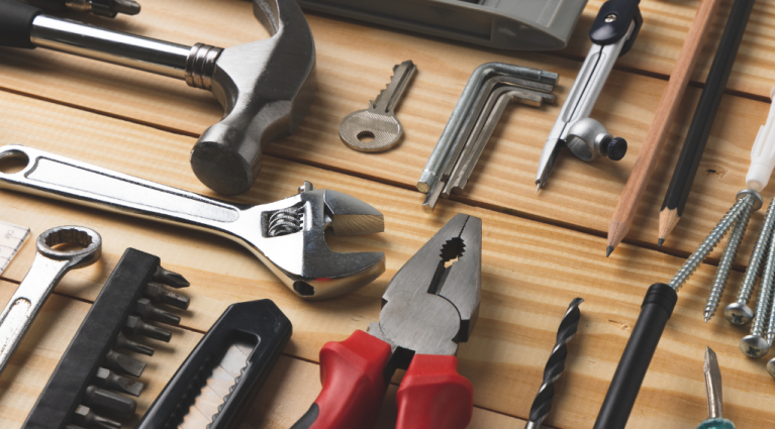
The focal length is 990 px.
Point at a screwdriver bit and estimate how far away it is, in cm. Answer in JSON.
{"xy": [109, 402], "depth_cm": 36.0}
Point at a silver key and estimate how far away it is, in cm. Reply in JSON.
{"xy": [378, 116], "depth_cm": 47.0}
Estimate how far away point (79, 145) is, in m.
0.458
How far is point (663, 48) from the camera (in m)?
0.506
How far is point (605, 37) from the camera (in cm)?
47.4
